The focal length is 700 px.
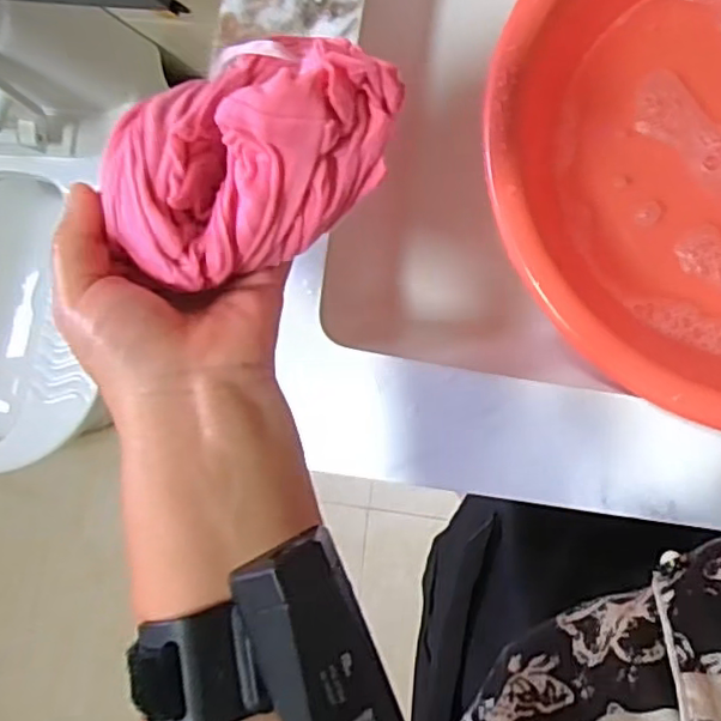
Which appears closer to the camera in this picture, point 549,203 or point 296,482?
point 296,482

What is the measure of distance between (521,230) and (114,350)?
0.775ft

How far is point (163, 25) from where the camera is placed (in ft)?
3.67

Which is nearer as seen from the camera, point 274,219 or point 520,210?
point 274,219

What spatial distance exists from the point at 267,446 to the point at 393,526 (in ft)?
3.43

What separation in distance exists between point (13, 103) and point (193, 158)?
80.7cm

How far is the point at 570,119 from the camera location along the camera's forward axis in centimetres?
47.2

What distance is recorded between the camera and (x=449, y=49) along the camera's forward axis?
519 mm

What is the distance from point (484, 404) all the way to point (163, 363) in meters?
0.21

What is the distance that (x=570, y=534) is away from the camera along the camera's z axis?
48.8 cm

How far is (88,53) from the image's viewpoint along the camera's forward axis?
1040 millimetres

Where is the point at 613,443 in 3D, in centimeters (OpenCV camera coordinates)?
(15.2, 4.7, 41.5)

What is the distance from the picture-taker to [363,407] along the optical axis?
20.68 inches

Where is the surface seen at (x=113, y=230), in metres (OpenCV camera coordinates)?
(-0.100, -0.057, 0.309)

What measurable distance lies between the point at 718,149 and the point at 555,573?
304 millimetres

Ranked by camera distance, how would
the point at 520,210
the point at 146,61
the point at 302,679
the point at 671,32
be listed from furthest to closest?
the point at 146,61, the point at 671,32, the point at 520,210, the point at 302,679

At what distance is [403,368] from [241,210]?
18.3cm

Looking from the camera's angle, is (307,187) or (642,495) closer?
(307,187)

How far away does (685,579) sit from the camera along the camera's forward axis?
0.951 feet

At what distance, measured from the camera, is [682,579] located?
290 mm

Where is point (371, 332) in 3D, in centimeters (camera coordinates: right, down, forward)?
(1.2, -2.5, 52.9)

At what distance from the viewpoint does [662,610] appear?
0.928 ft

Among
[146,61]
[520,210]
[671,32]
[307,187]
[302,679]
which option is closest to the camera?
[302,679]
